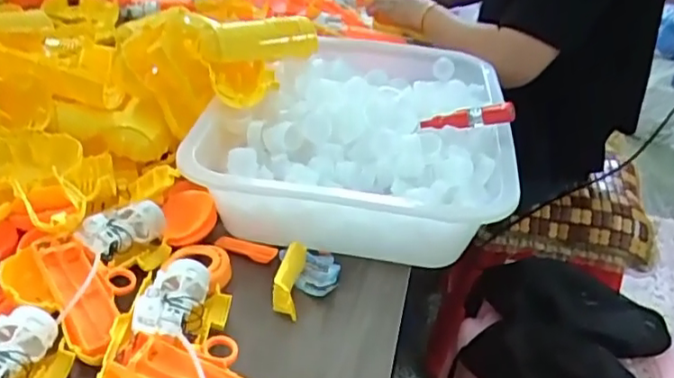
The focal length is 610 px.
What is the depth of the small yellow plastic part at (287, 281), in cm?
51.4
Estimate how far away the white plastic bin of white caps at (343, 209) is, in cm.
67.2
